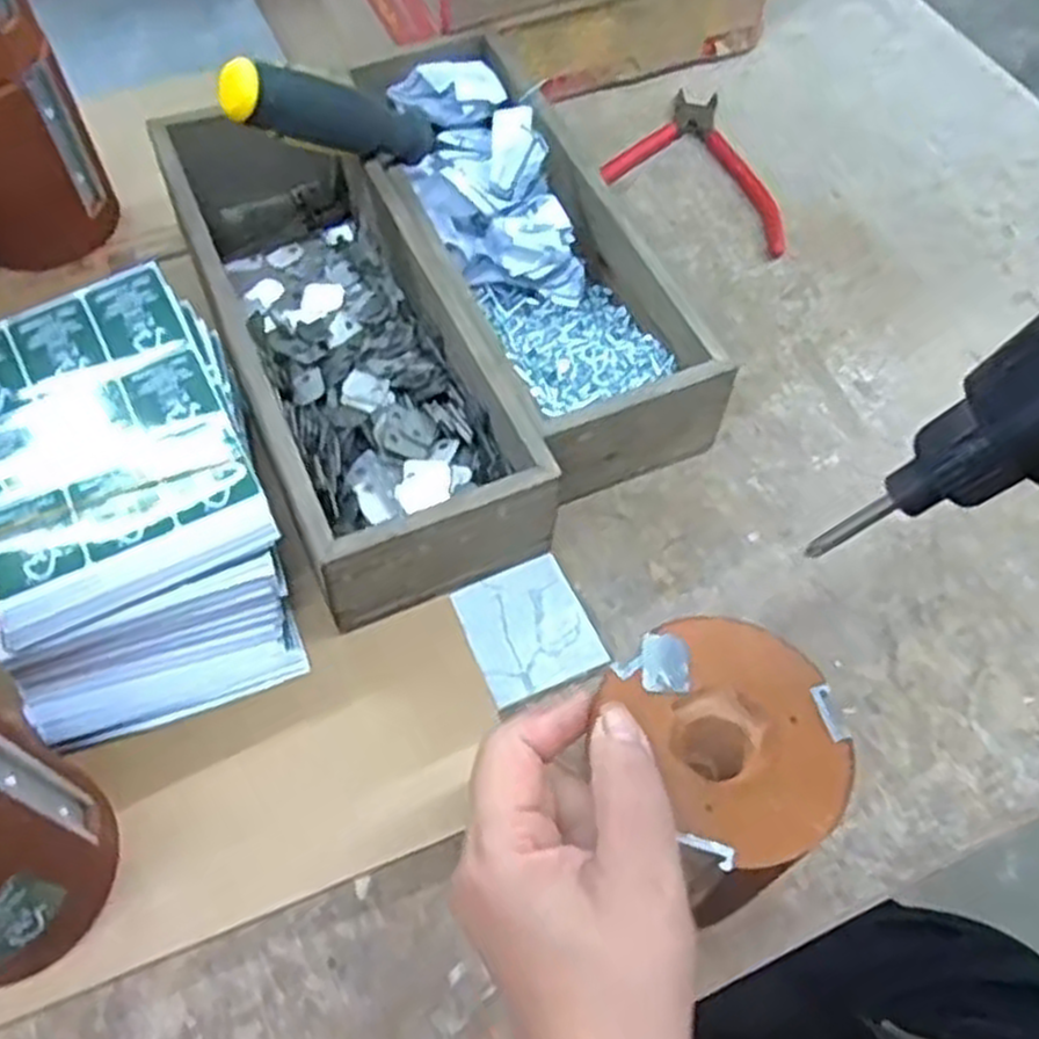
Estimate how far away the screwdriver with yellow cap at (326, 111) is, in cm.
43.1
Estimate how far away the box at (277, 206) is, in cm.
44.9
